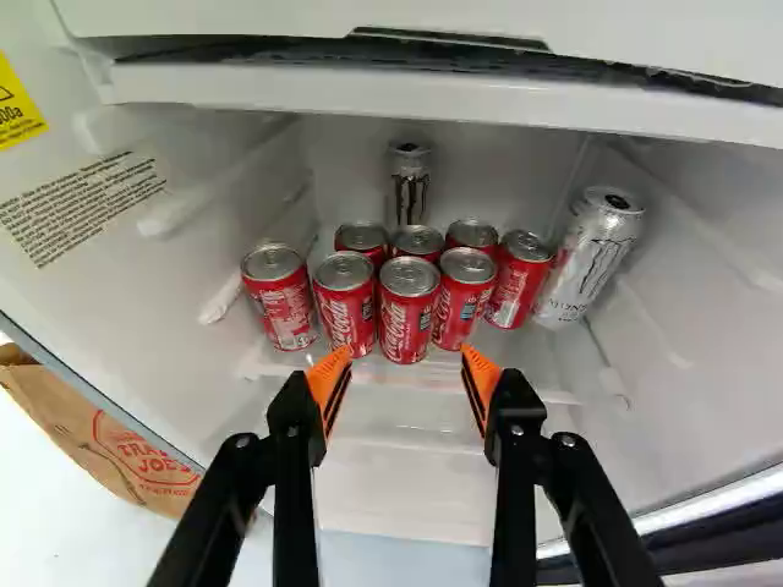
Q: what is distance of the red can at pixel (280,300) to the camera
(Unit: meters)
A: around 0.263 m
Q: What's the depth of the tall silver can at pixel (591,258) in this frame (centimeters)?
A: around 27.8 cm
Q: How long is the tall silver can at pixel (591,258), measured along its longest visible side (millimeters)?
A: around 148 mm
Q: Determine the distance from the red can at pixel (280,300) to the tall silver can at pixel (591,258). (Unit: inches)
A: around 11.5 in
